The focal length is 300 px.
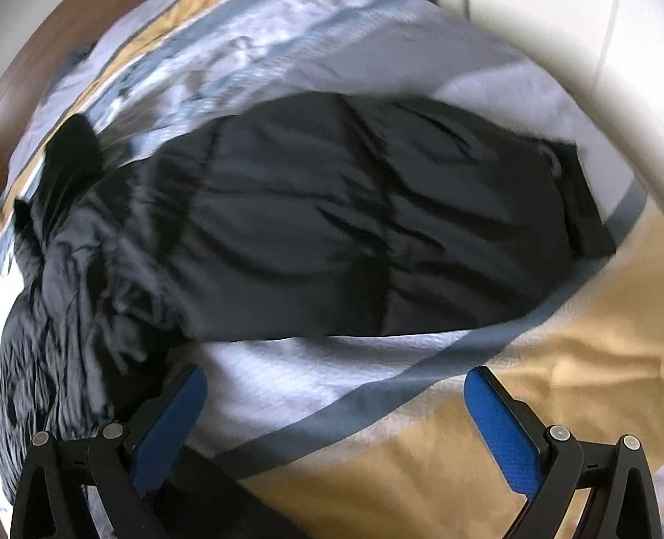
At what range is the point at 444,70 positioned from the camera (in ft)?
0.78

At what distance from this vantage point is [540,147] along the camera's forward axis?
0.17 meters

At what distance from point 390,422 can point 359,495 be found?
0.05 meters

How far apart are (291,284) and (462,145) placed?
0.12 m

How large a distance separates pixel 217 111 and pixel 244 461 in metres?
0.35

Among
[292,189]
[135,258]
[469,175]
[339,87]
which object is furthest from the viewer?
[339,87]

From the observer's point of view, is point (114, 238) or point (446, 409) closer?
point (446, 409)

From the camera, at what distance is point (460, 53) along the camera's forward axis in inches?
9.57

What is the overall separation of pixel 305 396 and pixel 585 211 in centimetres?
22.0

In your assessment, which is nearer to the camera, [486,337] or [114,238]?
[486,337]

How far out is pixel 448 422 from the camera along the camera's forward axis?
14.4 cm

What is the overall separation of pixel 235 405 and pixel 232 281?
8.4cm

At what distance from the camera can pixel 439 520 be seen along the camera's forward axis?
0.12 meters

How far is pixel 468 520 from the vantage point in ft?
0.38

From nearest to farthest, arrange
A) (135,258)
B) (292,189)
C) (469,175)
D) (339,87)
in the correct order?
1. (469,175)
2. (292,189)
3. (135,258)
4. (339,87)

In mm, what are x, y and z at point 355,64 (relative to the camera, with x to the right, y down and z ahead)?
(24, -219, 268)

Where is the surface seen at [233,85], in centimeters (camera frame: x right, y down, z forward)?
(-12.8, -23.7, 32.2)

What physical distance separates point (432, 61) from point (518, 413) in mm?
315

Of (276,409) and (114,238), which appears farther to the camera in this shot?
(114,238)

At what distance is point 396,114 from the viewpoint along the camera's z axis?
16.5 centimetres

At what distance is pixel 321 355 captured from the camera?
0.18m

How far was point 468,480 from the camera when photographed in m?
0.13

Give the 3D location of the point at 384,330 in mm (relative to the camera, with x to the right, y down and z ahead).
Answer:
(27, 32, 153)
